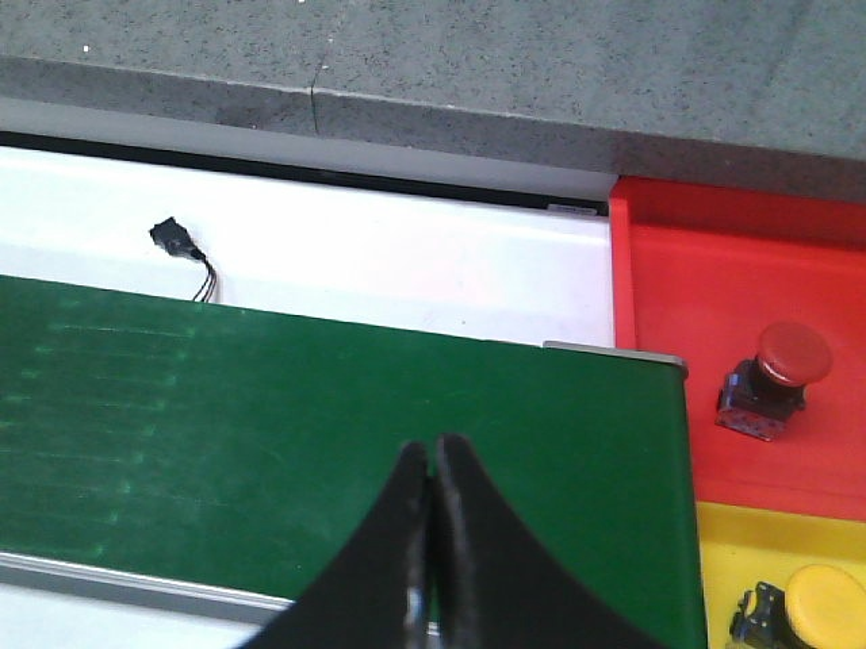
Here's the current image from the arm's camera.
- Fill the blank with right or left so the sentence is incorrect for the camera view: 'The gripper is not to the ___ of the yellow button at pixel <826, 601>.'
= left
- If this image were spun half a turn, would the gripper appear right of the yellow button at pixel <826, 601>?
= yes
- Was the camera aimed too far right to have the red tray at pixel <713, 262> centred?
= no
